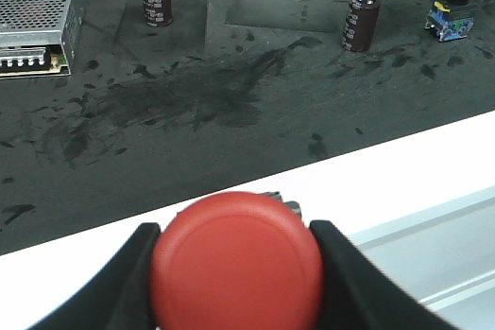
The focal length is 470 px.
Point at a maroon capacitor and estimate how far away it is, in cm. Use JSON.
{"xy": [365, 5], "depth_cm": 44.8}
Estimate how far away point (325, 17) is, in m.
0.529
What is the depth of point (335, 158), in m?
0.342
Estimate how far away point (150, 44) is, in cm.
48.9
